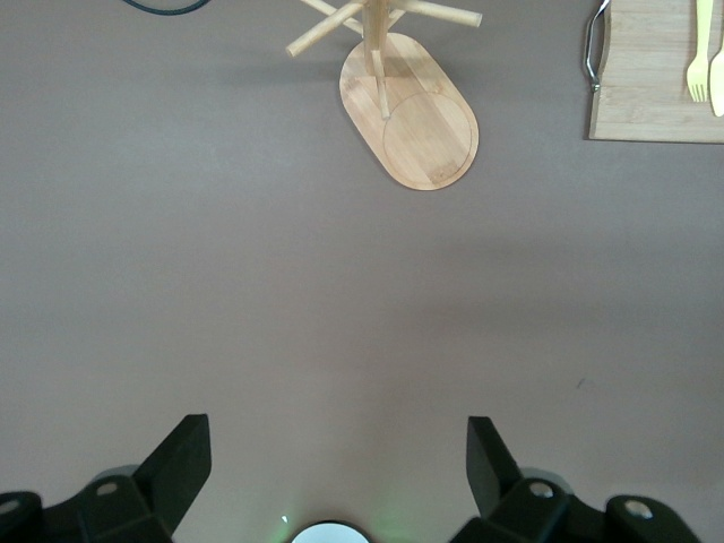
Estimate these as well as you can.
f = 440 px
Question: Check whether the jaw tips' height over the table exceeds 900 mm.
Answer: No

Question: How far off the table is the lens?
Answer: 627 mm

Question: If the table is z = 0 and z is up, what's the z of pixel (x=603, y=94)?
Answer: 17 mm

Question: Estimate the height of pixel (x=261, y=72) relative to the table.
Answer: 0 mm

